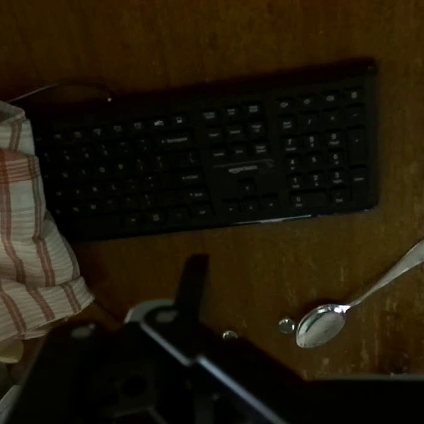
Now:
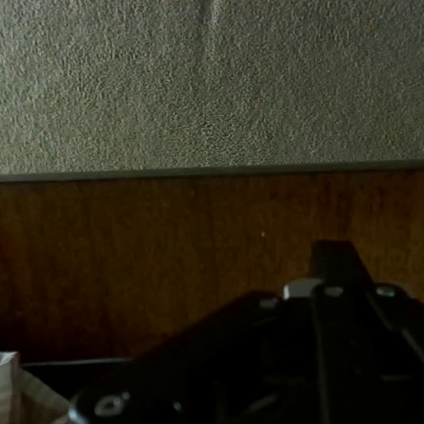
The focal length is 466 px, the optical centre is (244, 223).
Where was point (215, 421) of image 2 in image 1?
on the gripper
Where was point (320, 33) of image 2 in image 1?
out of view
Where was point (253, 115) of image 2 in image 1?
out of view
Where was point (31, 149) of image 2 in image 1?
out of view
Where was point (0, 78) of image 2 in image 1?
out of view
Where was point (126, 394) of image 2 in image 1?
on the gripper
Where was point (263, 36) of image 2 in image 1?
out of view
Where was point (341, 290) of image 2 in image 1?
on the gripper
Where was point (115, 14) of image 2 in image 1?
out of view
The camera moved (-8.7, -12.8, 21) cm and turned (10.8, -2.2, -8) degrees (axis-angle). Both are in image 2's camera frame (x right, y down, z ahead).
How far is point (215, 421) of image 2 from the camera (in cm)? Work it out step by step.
Same point in image 1: it moves with the camera, so can't triangulate
Depth: about 10.2 cm
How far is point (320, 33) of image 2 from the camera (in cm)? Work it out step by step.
Same point in image 1: out of view, so can't triangulate
Depth: about 86.5 cm
